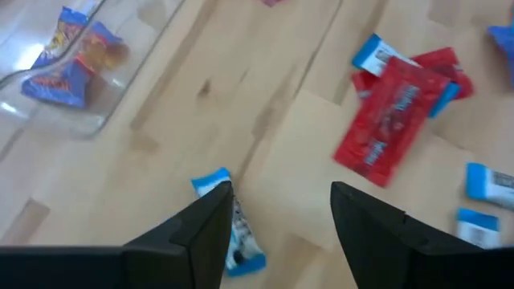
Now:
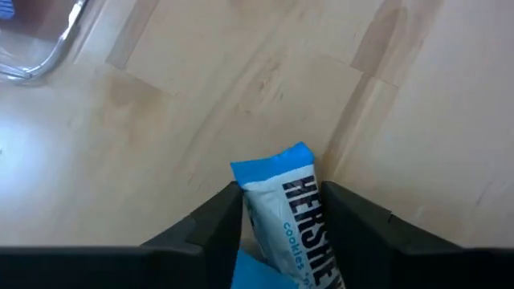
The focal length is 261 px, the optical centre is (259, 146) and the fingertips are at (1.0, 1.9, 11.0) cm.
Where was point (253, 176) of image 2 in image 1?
[203, 182]
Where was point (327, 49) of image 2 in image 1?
[240, 125]
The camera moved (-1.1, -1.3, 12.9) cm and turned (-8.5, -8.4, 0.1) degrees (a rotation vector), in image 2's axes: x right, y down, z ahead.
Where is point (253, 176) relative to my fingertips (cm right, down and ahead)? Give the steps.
Match in image 1: (203, 182)
Lens distortion: small
Corrected for the turn = (203, 182) rotated by (8.5, 8.4, -0.1) degrees = (242, 143)
Parallax in y = 143 − 176 = -33 px
Pixels from centre = 143 − 146 = -3 px
Depth = (focal length × move down − pixels from centre × move ahead) ÷ parallax = (261 × (-1.3) − (-3) × 12.9) ÷ (-33) = (-339.3 − (-38.7)) ÷ (-33) = -300.6 ÷ (-33) = 9.1 cm
Right of the camera = (x − centre x) × depth ÷ focal length = (253 − 259) × 9.1 ÷ 261 = -0.2 cm
Down from the camera = (y − centre y) × depth ÷ focal length = (176 − 146) × 9.1 ÷ 261 = 1.0 cm
From the fingertips = (right, down, depth) − fingertips = (-0.2, 1.0, 9.1) − (1.0, 1.9, 11.0) = (-1.2, -0.9, -1.9) cm
Between the fingers? maybe
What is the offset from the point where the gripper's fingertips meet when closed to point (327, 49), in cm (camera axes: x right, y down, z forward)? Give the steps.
Match in image 1: (240, 125)
Lens distortion: small
Corrected for the turn = (240, 125) rotated by (8.5, 8.4, -0.1) degrees = (278, 85)
Parallax in x = 278 − 327 = -49 px
Pixels from centre = 278 − 259 = 19 px
Depth = (focal length × move right − pixels from centre × move ahead) ÷ parallax = (261 × (-1.1) − 19 × 12.9) ÷ (-49) = (-287.1 − 245.1) ÷ (-49) = -532.2 ÷ (-49) = 10.9 cm
Right of the camera = (x − centre x) × depth ÷ focal length = (327 − 259) × 10.9 ÷ 261 = 2.8 cm
Down from the camera = (y − centre y) × depth ÷ focal length = (49 − 146) × 10.9 ÷ 261 = -4.1 cm
From the fingertips = (right, down, depth) − fingertips = (2.8, -4.1, 10.9) − (1.0, 1.9, 11.0) = (1.8, -6.0, -0.1) cm
Between the fingers? no
